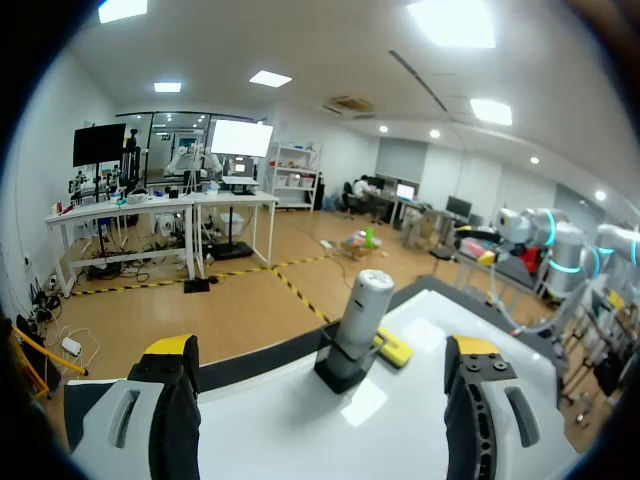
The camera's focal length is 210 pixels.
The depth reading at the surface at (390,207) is 5.24 meters.
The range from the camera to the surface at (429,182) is 4.43 meters.
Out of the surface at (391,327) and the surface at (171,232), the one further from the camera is the surface at (171,232).
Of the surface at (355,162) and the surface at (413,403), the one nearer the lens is the surface at (413,403).
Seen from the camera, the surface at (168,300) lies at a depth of 1.33 meters.
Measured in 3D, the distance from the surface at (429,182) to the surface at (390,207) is 1.23 meters.
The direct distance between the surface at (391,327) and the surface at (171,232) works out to 3.01 meters.
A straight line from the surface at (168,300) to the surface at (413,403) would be 1.77 meters long.
